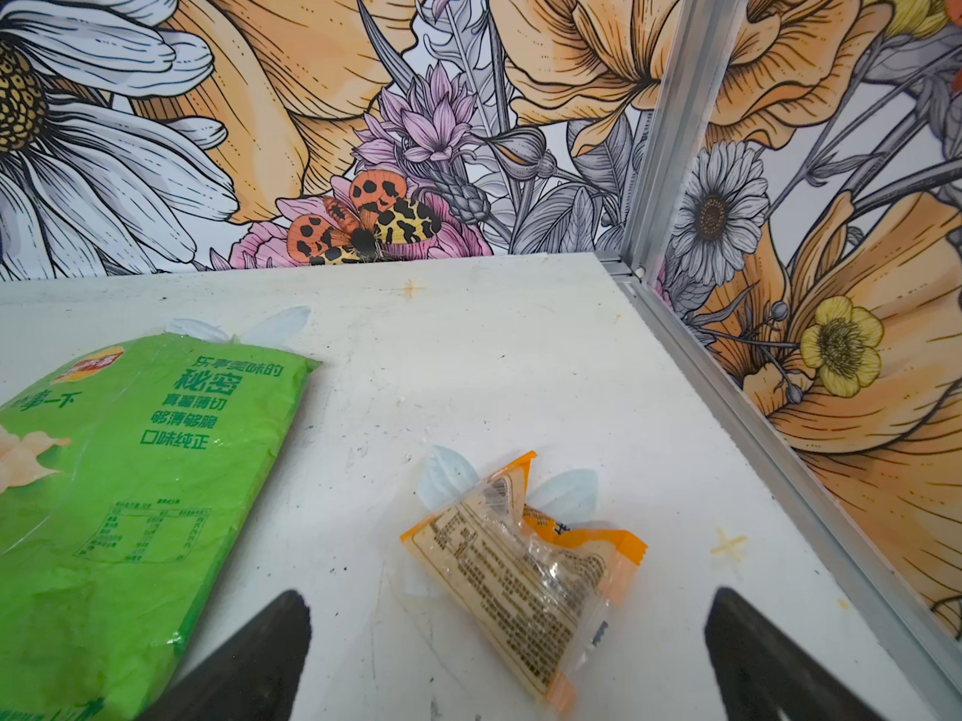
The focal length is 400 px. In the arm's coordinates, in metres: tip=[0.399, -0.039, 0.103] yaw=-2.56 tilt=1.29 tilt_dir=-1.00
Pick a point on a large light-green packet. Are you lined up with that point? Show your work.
Large light-green packet: at (106, 479)
Going straight down, the gripper lands at: (489, 712)
Error right in the image ≈ -0.195 m
Error up in the image ≈ 0.085 m
Image right, in the arm's axes = (cos(yaw), sin(yaw)) = (cos(-2.56), sin(-2.56)) = (-0.836, -0.549)
Image up, in the arm's axes = (-sin(yaw), cos(yaw)) = (0.549, -0.836)
Move = error right × image right + error up × image up = -0.195 × (-0.836, -0.549) + 0.085 × (0.549, -0.836) = (0.210, 0.036) m
New position = tip + move = (0.399, -0.039) + (0.210, 0.036) = (0.609, -0.003) m
Distance to move = √(0.210² + 0.036²) = 0.213 m
Lined up (within 0.02 m)? 0.213 ≥ 0.02, so no
